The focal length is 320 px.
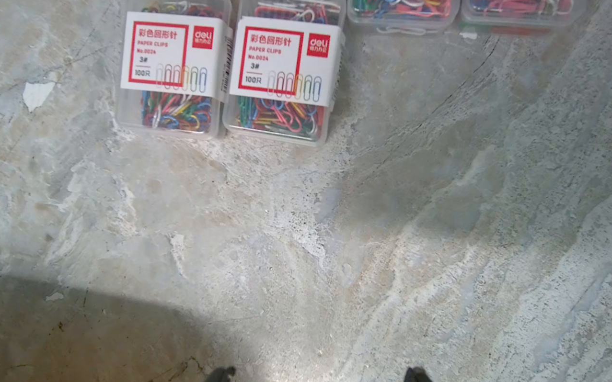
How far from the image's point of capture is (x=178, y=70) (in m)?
0.164

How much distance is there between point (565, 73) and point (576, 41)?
0.053ft

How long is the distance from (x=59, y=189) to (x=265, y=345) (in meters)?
0.148

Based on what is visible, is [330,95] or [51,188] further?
[51,188]

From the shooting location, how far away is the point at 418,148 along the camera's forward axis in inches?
6.91

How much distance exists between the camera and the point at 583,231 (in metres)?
0.167

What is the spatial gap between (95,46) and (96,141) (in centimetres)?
5.2

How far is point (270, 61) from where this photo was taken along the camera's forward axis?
16.0cm

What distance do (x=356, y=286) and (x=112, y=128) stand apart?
16.4 centimetres

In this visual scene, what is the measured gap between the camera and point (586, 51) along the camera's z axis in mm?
168

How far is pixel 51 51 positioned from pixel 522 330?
0.304 metres

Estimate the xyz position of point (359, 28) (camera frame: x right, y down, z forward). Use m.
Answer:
(0.029, -0.083, 0.181)

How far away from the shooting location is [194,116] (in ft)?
0.551

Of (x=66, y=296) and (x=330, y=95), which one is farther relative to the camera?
(x=66, y=296)

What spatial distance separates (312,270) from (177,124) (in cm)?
10.2

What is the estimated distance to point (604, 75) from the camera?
167 millimetres

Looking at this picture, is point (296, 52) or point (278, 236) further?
point (278, 236)

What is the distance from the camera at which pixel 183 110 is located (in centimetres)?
16.8

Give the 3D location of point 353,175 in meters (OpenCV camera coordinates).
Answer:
(0.026, -0.007, 0.179)

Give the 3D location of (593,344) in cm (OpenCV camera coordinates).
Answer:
(15.1, 7.6, 16.5)

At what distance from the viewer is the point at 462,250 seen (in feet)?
0.565
